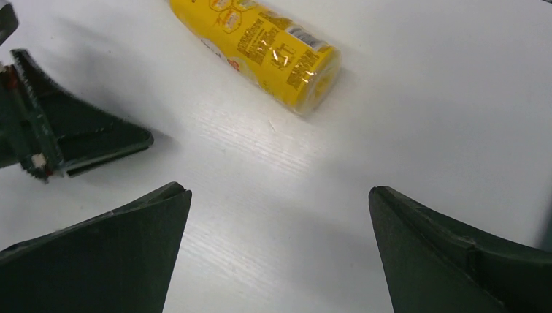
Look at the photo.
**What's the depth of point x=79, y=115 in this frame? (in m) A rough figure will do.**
0.27 m.

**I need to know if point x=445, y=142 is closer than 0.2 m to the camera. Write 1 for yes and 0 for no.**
0

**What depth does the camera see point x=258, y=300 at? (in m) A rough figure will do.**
0.32 m.

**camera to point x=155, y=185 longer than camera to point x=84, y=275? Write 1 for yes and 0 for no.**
1

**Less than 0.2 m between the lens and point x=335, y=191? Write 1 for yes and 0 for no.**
0

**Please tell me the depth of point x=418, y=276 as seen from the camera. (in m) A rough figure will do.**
0.10 m.

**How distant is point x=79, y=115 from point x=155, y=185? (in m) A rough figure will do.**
0.10 m.

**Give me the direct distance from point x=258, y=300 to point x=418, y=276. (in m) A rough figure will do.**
0.26 m.

